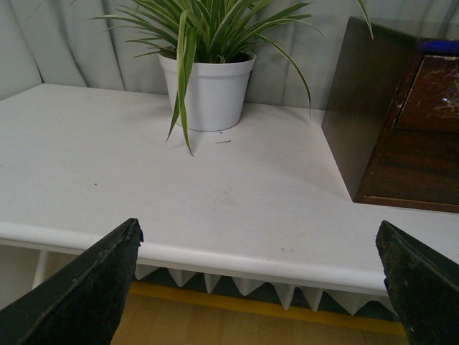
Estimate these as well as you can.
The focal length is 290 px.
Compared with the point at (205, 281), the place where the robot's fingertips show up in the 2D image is higher.
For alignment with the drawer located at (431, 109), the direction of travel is right.
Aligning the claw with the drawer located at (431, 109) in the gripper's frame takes 8 inches to the right and 1 inch down.
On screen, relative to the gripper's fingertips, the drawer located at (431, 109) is higher.
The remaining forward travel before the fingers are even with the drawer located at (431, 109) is 9 inches.
